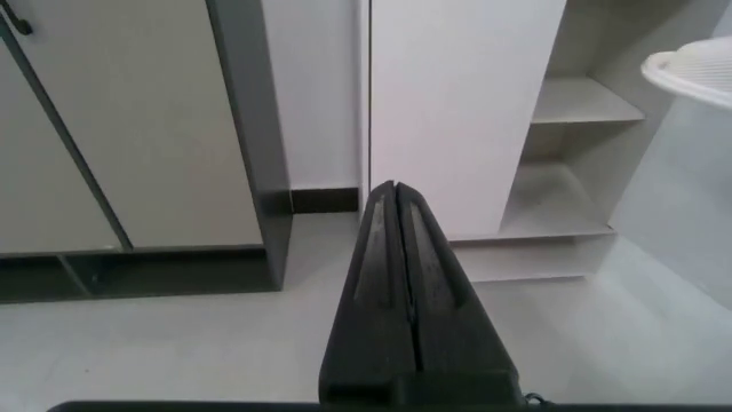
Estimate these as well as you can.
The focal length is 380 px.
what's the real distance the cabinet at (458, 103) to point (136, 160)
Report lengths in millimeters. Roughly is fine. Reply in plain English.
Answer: Just about 474 mm.
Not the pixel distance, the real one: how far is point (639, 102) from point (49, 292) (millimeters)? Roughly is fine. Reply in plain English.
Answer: The distance is about 1128 mm.
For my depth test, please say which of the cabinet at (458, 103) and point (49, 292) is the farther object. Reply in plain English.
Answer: Probably point (49, 292).
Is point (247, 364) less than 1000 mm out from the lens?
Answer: Yes
